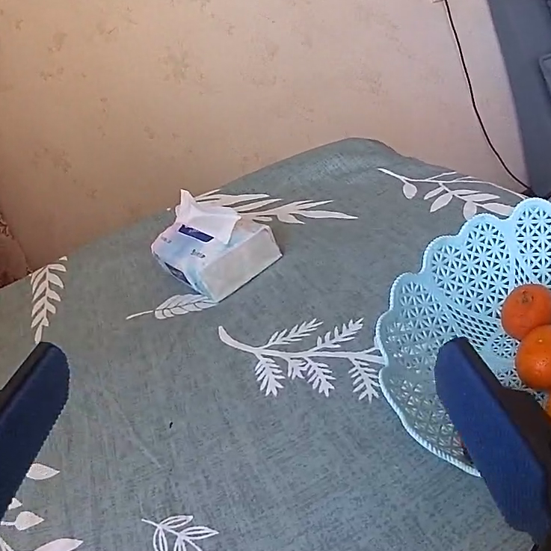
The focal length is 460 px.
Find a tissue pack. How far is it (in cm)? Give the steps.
Pixel: (213, 250)
Edge pixels: (193, 289), (237, 213)
Size in the image = sqrt((237 - 193)^2 + (289 - 213)^2) = 88 px
Real size: about 8.7 cm
Depth = focal length * real size / size in the image = 460 * 8.7 / 88 = 45.5 cm
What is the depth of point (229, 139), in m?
1.276
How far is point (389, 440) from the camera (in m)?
0.244
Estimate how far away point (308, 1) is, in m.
1.222
